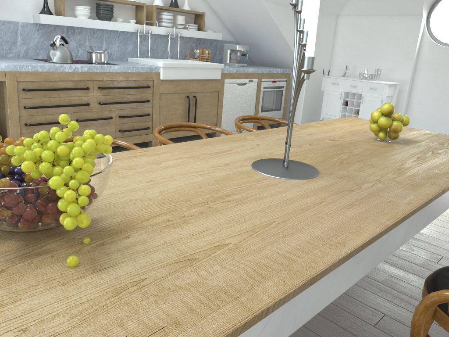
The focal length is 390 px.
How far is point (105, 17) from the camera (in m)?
4.67
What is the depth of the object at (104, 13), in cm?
469.4
